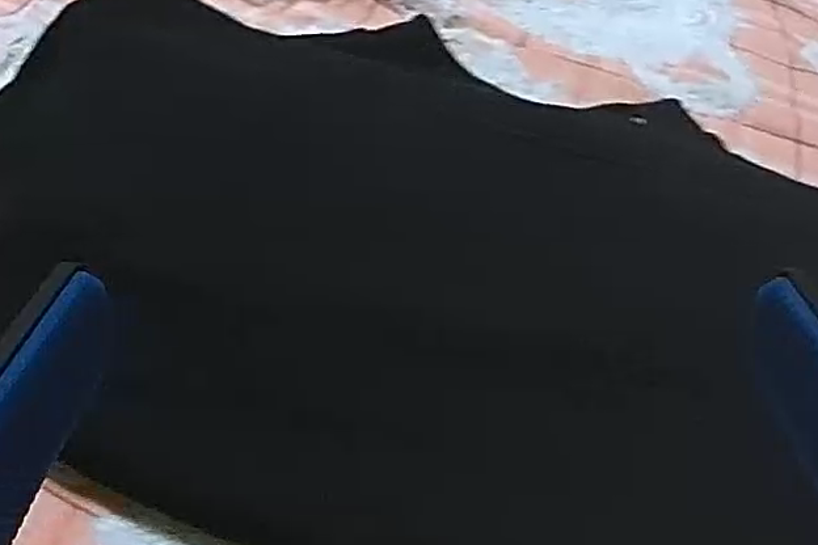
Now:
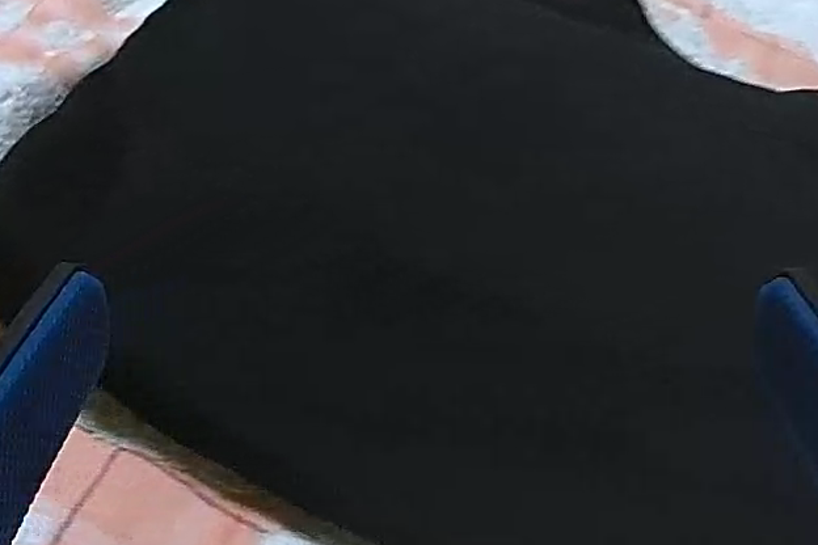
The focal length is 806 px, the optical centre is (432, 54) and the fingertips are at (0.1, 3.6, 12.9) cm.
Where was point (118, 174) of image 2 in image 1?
out of view
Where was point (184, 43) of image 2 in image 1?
[30, 113]
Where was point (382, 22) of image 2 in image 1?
[208, 78]
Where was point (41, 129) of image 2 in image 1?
out of view
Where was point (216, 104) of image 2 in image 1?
[54, 162]
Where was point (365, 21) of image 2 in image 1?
[183, 80]
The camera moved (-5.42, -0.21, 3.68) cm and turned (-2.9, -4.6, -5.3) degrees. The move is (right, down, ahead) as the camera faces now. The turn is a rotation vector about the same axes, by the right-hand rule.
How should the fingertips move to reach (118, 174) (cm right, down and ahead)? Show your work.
Same point in image 1: out of view, so can't triangulate
Estimated depth ≈ 22.8 cm
Right of the camera ≈ -9.5 cm
Down from the camera ≈ 3.6 cm
From the fingertips = (right, down, depth) − fingertips = (-9.5, 3.6, 22.8) − (0.1, 3.6, 12.9) = (-9.6, 0.0, 9.9) cm
Would the fingertips close on that exact spot? no
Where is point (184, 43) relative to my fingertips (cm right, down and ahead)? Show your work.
Same point in image 1: (30, 113)
Lens distortion: too large to triangulate
Estimated depth ≈ 28.0 cm
Right of the camera ≈ -8.9 cm
Down from the camera ≈ -0.4 cm
From the fingertips = (right, down, depth) − fingertips = (-8.9, -0.4, 28.0) − (0.1, 3.6, 12.9) = (-9.0, -4.0, 15.1) cm
Would the fingertips close on that exact spot? no
